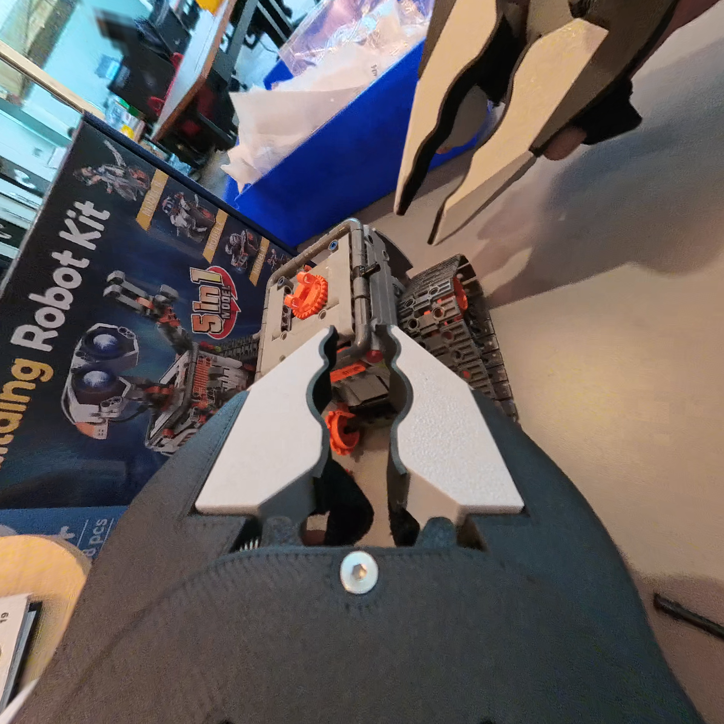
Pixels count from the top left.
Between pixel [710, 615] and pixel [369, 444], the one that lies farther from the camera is pixel [369, 444].
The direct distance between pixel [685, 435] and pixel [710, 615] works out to 7.7 cm.
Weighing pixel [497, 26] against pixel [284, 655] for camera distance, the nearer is pixel [284, 655].
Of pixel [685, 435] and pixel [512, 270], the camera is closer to pixel [685, 435].
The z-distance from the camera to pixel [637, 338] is 17.5 cm.
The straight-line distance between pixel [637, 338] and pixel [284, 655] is 22.1 cm.
